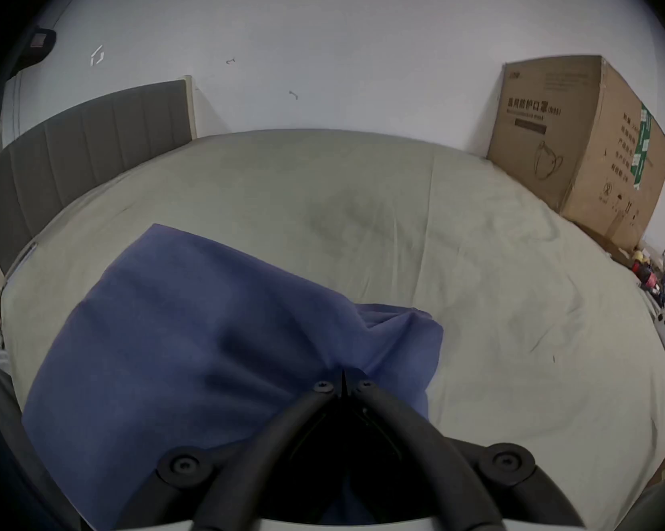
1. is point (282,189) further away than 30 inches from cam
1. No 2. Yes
1.
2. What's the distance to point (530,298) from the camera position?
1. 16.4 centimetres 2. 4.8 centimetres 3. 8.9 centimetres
1.
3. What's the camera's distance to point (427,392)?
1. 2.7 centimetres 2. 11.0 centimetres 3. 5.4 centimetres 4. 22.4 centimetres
2.
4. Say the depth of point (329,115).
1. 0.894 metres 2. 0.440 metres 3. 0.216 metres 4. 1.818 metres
1.
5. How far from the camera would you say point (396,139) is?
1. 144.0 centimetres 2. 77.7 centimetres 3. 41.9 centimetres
2.
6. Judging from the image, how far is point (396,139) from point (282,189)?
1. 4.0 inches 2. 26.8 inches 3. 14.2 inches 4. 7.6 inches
2.
